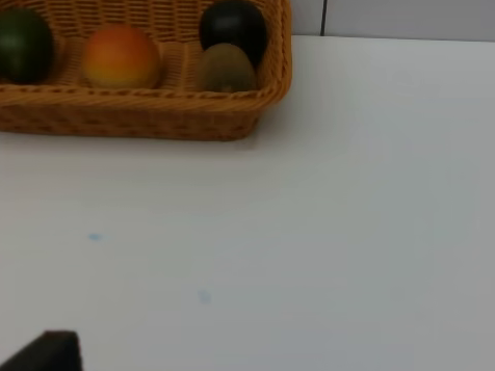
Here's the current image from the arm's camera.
Question: distance from camera to the orange-tan basket seen at (x=113, y=111)?
A. 1747 millimetres
B. 899 millimetres
C. 462 millimetres
Answer: C

Question: Checking alignment with the orange-tan basket seen at (x=113, y=111): does the arm go left or right?
A. left
B. right
Answer: A

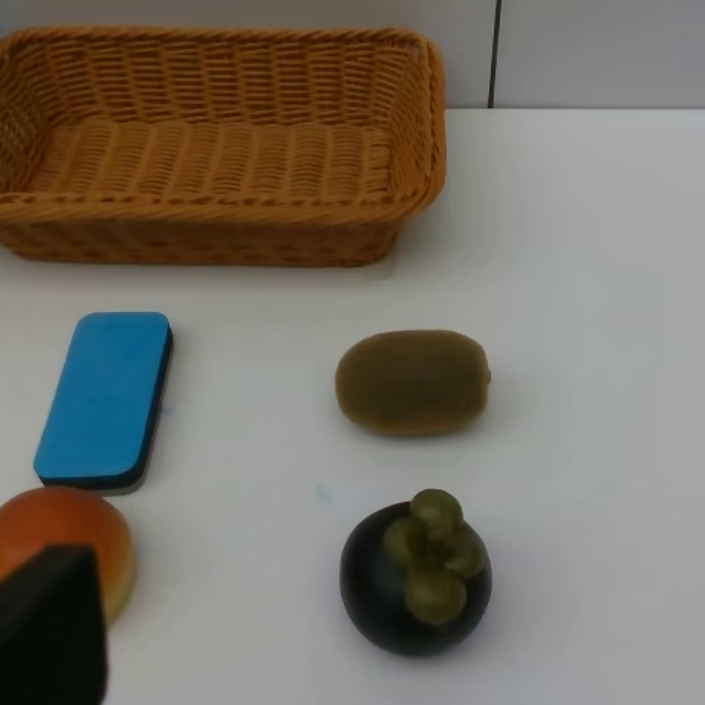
Question: distance from camera to the mangosteen seen at (x=413, y=578)?
A. 74 millimetres
B. 362 millimetres
C. 213 millimetres
D. 125 millimetres
Answer: B

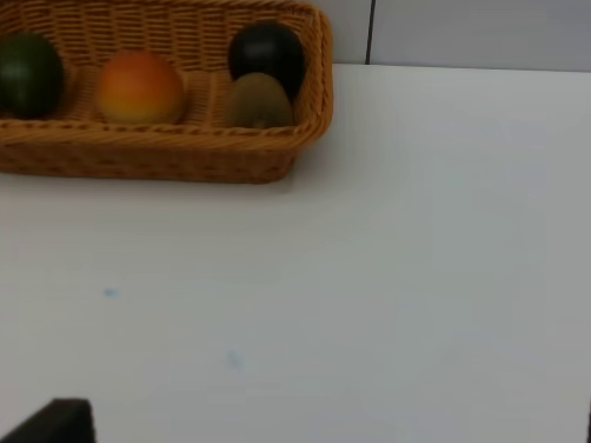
Question: distance from camera to the light basket seen at (x=144, y=156)?
A. 235 millimetres
B. 472 millimetres
Answer: B

